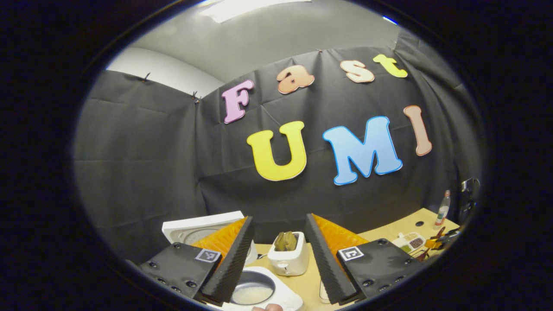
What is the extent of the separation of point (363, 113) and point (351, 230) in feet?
2.396

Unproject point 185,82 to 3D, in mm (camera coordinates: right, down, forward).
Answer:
(-1359, -1259, 1438)

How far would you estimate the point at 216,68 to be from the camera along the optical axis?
184.7 centimetres

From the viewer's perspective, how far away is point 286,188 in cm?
72.4

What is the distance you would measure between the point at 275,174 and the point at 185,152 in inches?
28.94

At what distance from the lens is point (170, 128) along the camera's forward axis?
0.815m

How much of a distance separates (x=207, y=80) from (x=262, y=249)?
275.7cm

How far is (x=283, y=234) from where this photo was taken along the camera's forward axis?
53.2 centimetres

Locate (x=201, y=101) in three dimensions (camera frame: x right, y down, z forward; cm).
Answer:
(-73.9, -61.6, 109.6)

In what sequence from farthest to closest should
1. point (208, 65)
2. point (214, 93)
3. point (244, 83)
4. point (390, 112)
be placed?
point (208, 65)
point (214, 93)
point (244, 83)
point (390, 112)

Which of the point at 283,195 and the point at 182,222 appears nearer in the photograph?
the point at 182,222

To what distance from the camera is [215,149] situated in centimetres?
92.1

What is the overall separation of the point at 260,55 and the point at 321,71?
1.826m

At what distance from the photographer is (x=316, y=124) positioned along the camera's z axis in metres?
0.693

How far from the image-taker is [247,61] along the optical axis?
1.875 meters

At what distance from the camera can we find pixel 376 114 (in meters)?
0.556

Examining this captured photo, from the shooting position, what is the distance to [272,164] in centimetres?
75.7

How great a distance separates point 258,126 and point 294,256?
0.802 meters

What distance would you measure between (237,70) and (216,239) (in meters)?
2.848

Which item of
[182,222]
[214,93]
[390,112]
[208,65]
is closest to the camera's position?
[182,222]

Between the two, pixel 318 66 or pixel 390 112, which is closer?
pixel 390 112

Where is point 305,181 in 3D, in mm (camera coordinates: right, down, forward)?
(145, 145, 694)
